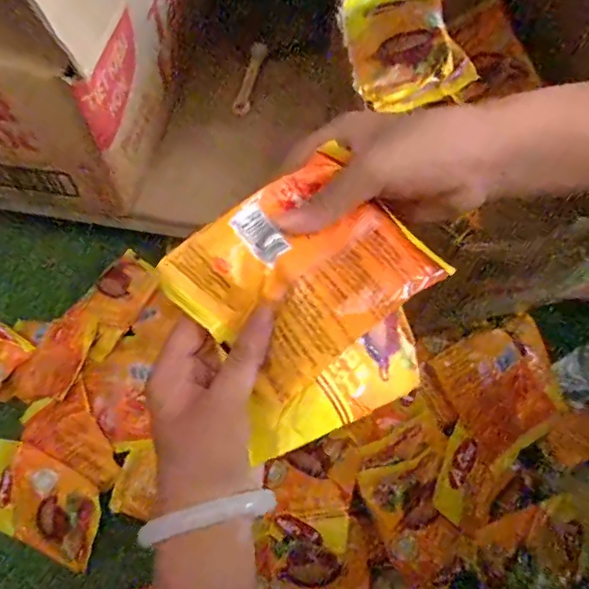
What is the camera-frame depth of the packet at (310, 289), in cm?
26.0
